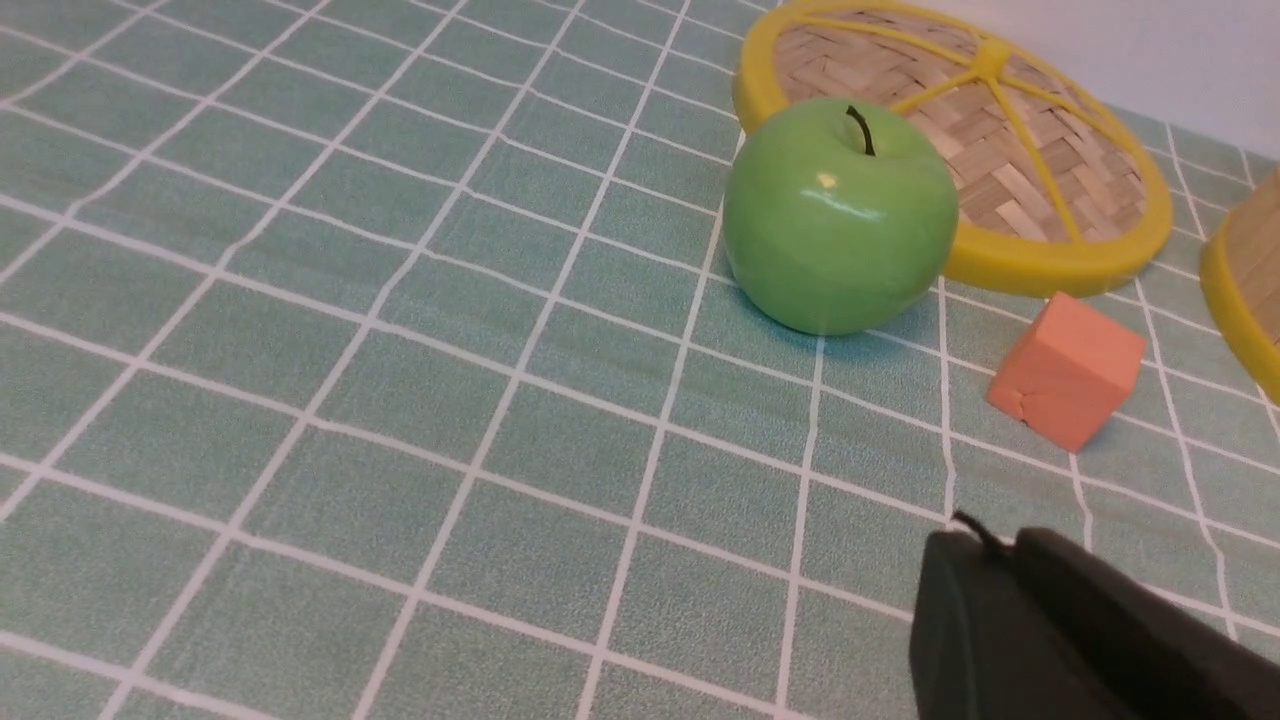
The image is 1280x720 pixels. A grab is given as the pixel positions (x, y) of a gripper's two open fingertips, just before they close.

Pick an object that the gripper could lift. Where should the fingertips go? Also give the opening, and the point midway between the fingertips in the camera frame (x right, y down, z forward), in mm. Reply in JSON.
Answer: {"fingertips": [[978, 344], [1121, 429]], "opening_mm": 57, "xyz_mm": [148, 5, 332]}

